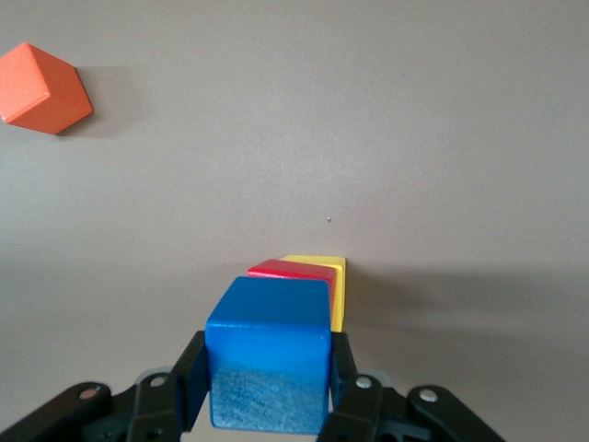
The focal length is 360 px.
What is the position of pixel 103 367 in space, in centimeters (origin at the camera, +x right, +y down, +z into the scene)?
(-18.3, 13.7, 33.4)

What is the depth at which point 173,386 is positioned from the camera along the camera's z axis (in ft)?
0.371

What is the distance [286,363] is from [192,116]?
0.242 metres

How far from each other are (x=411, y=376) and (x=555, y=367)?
0.104 m

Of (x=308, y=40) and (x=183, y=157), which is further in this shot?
(x=183, y=157)

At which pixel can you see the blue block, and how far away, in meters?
[269,364], 0.141 meters

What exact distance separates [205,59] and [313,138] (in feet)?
0.390

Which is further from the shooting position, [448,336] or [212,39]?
[212,39]

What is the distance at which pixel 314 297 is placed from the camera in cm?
16.5

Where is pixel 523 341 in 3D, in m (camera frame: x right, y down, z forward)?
(0.171, 0.090, 0.266)

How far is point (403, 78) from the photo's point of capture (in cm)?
27.7

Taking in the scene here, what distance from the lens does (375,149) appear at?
0.283 metres

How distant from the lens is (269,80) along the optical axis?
297mm

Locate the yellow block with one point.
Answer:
(336, 297)

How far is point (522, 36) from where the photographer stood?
261 millimetres

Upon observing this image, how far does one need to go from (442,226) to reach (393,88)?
114mm

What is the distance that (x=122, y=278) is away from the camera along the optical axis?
1.075 feet

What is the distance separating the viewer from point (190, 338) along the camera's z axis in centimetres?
31.7

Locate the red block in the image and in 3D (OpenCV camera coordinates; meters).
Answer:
[293,269], at (-0.002, 0.028, 0.213)
